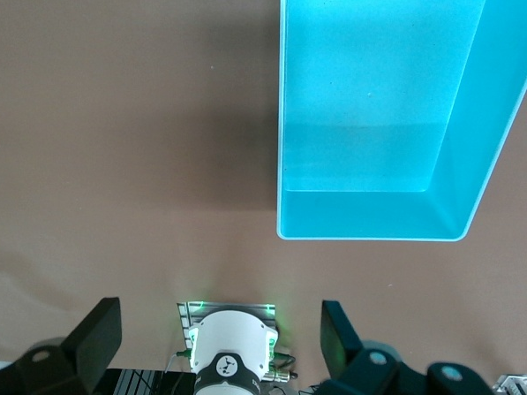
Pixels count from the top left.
The distance from the camera to the bin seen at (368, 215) is 47.4 cm.
With respect to the fingers, the bin is located on the right.
